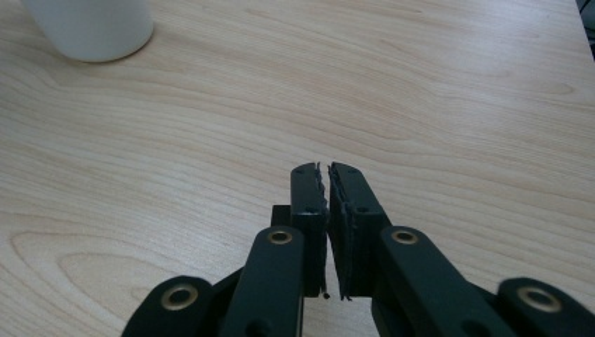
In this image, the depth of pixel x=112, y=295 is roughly 13cm.
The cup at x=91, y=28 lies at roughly 19cm from the camera.
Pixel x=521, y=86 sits 21cm from the camera.
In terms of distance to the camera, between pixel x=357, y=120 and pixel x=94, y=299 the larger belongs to pixel x=357, y=120.
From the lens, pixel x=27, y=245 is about 14cm away.
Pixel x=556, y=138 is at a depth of 19cm.
